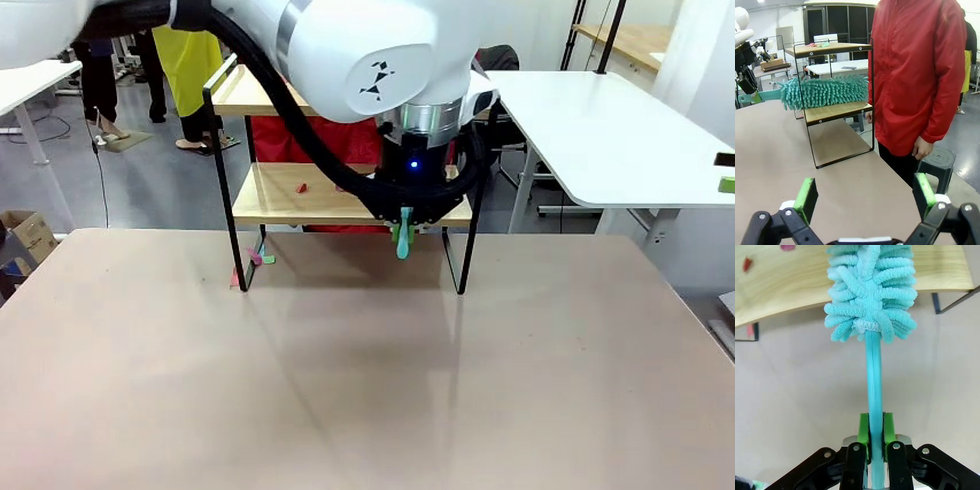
depth to the red scrap near x=748, y=264 (mm) ... 205
viewer distance to the fluffy duster near x=872, y=291 (mm) ... 117
the spot at x=814, y=319 distance from viewpoint (mm) ... 365
the spot at x=786, y=461 camera range (mm) ... 407
3D distance between the red scrap near x=748, y=264 and the spot at x=895, y=442 (mm) ... 284
nearer item, the spot at x=895, y=442 vs the spot at x=938, y=283 ... spot at x=895, y=442
distance camera to the spot at x=784, y=353 (mm) ... 380
depth reading for the spot at x=943, y=424 (mm) ... 350
